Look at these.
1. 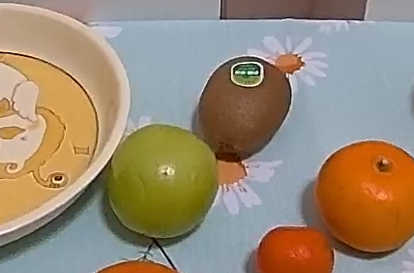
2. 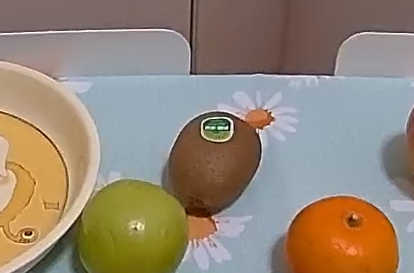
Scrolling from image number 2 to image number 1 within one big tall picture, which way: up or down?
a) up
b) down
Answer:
b) down
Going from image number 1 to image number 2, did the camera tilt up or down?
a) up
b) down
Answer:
a) up
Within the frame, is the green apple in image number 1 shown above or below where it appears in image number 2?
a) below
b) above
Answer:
b) above
